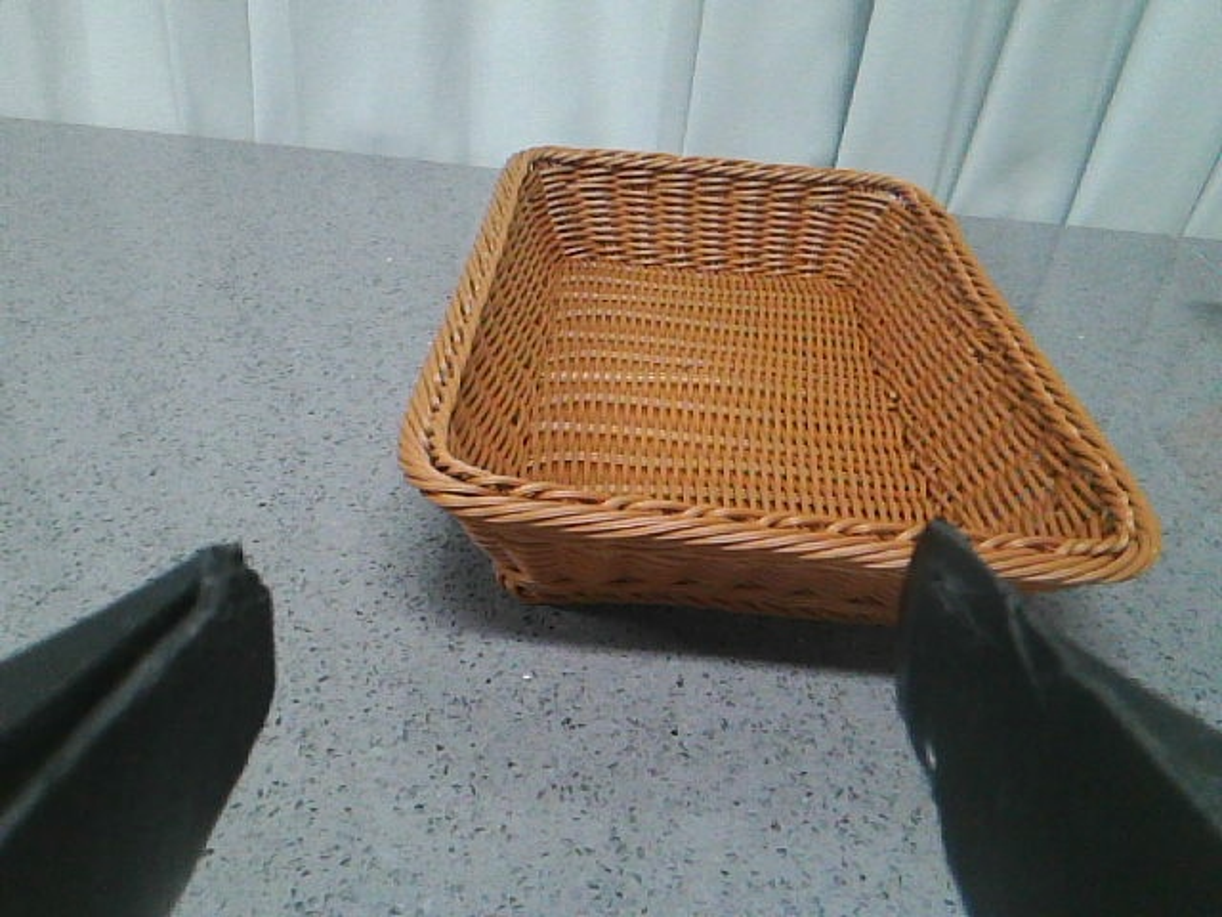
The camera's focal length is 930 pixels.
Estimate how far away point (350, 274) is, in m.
0.53
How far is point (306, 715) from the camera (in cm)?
28.2
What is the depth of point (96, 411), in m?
0.40
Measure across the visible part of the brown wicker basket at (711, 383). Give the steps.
Physical size ≈ 24.1 cm
Edges: (423, 367), (1079, 406)
Apparent size = sqrt((1079 - 423)^2 + (406 - 367)^2) = 657 px
